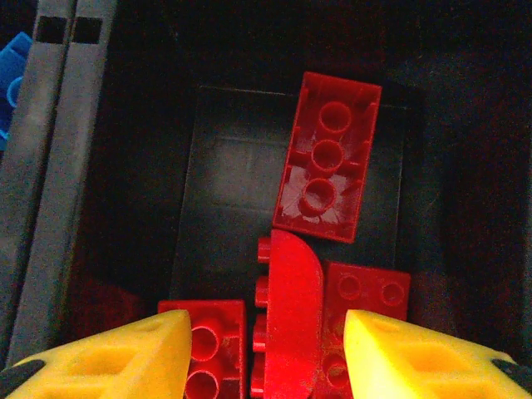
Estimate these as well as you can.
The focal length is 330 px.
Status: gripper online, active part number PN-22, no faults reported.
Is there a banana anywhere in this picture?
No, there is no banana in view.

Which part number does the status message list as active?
PN-22

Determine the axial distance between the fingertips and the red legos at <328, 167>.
about 0.057 meters

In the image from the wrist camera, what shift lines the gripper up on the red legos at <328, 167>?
right: 0.025 meters, up: 0.028 meters

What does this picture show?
It shows several red toy building bricks in a black container, with two yellow gripper fingers at the bottom and a bit of a blue piece at the upper left.

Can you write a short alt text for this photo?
Yellow gripper fingers reaching toward red toy bricks in a dark bin.

